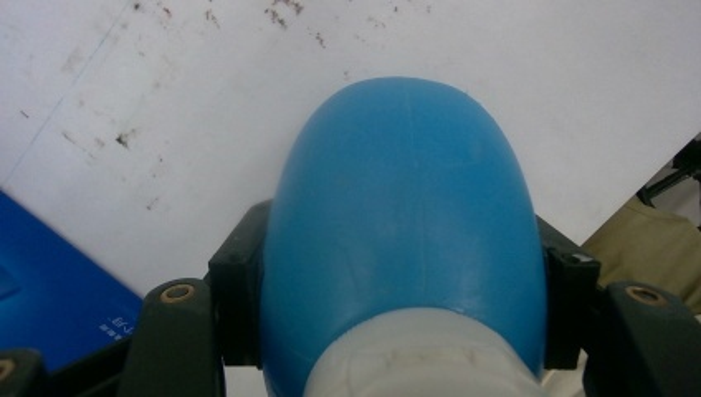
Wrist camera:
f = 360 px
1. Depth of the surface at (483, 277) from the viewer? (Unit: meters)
0.073
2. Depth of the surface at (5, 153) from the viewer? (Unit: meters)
0.215
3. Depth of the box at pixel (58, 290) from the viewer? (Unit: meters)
0.195
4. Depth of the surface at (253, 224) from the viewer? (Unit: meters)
0.094
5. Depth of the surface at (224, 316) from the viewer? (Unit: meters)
0.077
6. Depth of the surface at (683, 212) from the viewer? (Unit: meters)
0.867
